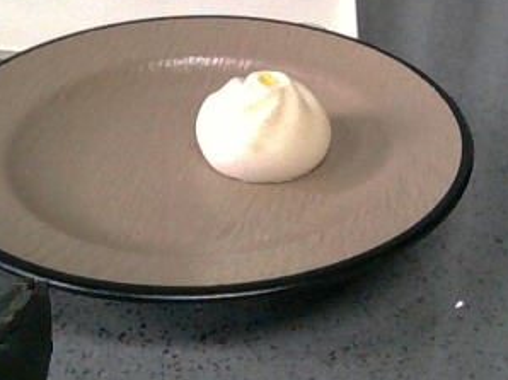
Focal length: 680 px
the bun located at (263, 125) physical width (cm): 5.4
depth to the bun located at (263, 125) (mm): 274
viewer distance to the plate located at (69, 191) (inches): 11.0
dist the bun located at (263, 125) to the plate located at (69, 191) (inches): 3.3
